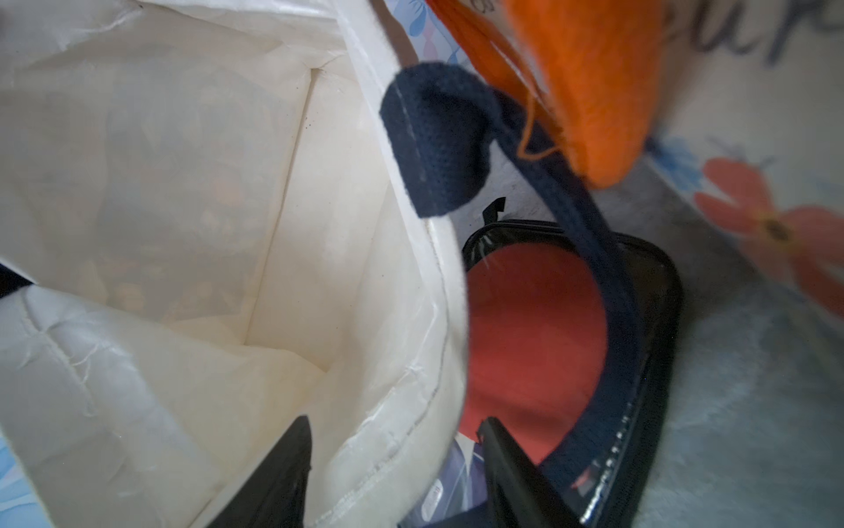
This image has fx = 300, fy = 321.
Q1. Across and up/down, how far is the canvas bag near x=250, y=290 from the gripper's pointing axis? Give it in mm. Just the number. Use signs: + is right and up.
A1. (-163, -72)

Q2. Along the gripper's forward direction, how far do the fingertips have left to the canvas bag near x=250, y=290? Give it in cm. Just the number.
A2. 19.9

